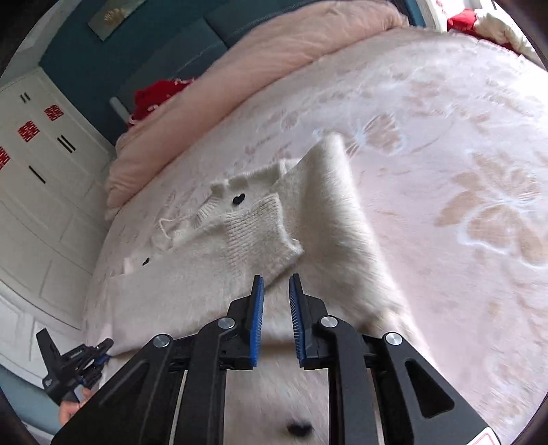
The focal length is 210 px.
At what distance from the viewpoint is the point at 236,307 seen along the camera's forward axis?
92 millimetres

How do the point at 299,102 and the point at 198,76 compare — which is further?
the point at 198,76

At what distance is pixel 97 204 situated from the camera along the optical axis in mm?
1204

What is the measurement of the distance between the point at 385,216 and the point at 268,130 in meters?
0.29

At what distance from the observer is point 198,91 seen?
588mm

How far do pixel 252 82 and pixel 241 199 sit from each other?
0.57 meters

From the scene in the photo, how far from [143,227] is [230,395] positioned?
455 mm

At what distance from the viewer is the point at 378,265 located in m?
0.12

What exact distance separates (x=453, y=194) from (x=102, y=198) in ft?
6.30

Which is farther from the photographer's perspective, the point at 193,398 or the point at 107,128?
the point at 107,128

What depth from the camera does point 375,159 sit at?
7.88 inches

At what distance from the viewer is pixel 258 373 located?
139mm

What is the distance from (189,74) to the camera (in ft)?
3.55

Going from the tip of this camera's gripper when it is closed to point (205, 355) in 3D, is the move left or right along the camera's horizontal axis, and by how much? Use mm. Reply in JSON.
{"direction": "left", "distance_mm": 24}

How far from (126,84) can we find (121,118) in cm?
37.5

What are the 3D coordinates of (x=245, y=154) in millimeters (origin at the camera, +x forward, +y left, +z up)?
(357, 53, 133)

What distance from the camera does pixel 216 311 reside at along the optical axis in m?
0.18

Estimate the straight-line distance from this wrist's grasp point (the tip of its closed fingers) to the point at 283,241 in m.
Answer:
0.05

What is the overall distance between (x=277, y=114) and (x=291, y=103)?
0.04 meters

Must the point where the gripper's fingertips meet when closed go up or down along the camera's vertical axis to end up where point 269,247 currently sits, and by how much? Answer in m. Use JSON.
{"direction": "up", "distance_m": 0.022}

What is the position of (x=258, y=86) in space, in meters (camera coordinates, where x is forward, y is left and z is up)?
(0.608, 0.058, 0.497)

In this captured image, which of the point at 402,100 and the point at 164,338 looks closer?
the point at 164,338

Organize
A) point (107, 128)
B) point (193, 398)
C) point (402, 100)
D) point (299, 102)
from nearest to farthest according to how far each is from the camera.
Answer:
1. point (193, 398)
2. point (402, 100)
3. point (299, 102)
4. point (107, 128)

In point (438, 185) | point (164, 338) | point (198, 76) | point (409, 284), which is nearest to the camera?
point (164, 338)

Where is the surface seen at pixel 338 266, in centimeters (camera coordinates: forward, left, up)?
(13.7, -4.2, -2.4)

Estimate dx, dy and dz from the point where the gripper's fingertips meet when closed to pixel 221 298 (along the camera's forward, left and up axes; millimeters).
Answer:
(60, 52, -28)

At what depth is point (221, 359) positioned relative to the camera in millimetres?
62
